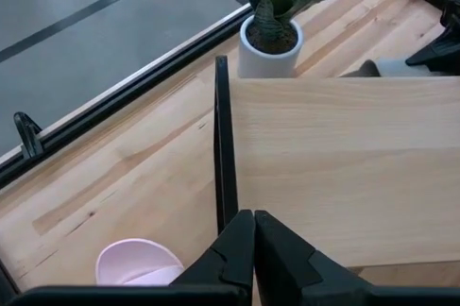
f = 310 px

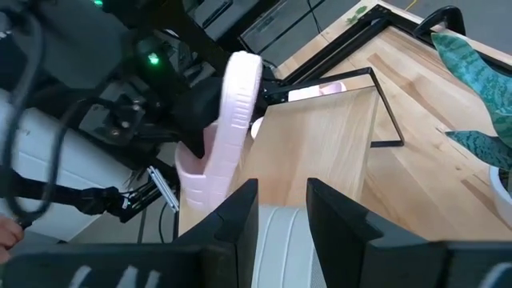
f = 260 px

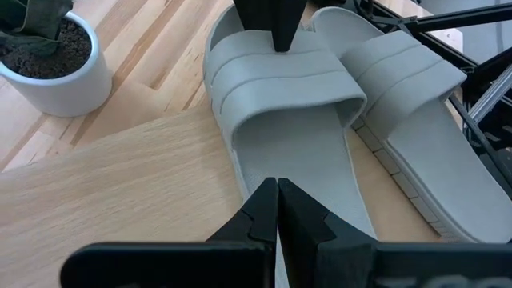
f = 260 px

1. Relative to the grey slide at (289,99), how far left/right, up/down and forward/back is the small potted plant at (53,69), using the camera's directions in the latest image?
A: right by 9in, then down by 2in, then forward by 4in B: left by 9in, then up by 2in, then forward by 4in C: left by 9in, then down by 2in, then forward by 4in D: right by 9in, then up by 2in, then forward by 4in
B
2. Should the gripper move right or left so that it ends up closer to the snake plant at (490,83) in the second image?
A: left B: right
B
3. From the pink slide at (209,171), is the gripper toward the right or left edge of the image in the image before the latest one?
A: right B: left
A
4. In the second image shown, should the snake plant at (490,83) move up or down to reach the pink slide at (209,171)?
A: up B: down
B
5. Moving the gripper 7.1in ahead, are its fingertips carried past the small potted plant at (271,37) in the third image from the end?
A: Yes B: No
B
